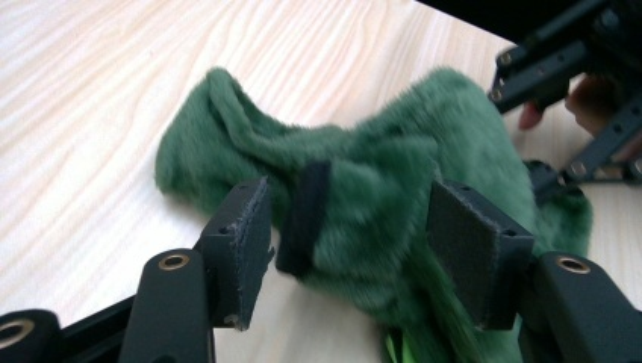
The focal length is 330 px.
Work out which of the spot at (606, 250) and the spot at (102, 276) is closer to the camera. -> the spot at (102, 276)
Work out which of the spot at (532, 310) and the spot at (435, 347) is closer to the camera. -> the spot at (532, 310)
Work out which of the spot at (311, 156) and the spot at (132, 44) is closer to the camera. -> the spot at (311, 156)
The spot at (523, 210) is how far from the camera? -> 0.126 m
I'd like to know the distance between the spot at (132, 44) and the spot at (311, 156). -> 0.179 m
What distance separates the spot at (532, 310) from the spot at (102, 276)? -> 0.177 m
